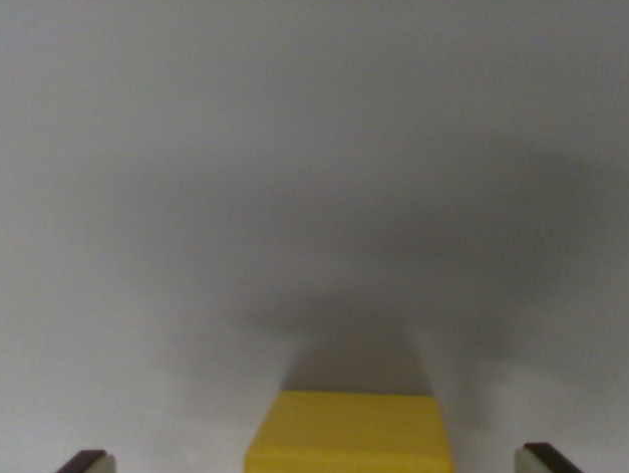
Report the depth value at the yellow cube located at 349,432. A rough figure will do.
Around 14 cm.
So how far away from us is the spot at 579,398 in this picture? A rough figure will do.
Around 16 cm.
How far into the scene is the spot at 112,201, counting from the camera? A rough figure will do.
Around 17 cm.
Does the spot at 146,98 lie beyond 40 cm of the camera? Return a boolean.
False
